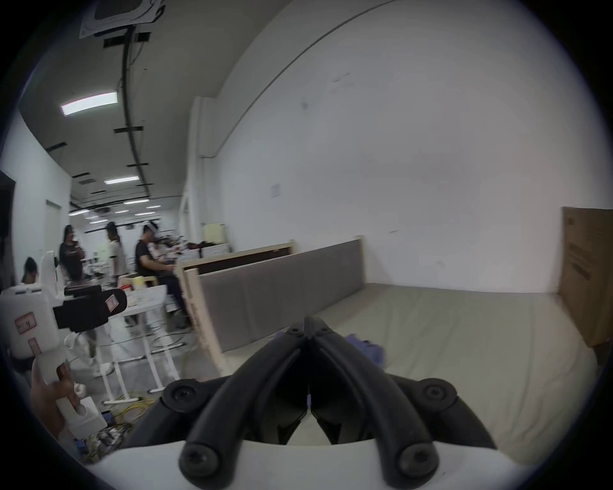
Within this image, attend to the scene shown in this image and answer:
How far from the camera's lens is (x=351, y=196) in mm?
1426

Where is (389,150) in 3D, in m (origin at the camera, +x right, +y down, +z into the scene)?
(0.593, -0.675, 1.090)

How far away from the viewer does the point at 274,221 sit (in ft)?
7.93

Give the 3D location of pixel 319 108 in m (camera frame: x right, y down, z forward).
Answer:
(0.134, -1.367, 1.483)

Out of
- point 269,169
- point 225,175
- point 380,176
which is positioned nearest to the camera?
point 380,176

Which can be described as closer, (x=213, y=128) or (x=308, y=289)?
(x=308, y=289)

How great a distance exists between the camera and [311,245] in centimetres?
191.3

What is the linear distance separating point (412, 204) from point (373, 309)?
0.72 metres

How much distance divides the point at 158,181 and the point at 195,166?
2.48 meters

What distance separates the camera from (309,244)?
6.335ft

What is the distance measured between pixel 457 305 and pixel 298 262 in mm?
865

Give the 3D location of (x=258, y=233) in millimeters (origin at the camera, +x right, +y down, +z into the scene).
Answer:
(-779, -188, 2878)

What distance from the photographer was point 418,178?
0.98 meters

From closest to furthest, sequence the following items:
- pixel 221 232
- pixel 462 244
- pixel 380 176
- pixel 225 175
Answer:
pixel 462 244 < pixel 380 176 < pixel 221 232 < pixel 225 175

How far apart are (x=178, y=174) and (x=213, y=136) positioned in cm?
225.5

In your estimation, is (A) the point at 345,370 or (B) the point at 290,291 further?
(B) the point at 290,291

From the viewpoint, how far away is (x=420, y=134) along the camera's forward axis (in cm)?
88.6

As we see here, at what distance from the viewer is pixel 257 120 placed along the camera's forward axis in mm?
2475

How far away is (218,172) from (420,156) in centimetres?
460.1

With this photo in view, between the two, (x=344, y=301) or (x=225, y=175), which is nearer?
(x=344, y=301)

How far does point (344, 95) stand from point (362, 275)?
155.5 centimetres

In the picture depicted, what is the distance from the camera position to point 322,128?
1511 millimetres

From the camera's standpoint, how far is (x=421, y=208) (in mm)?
1008
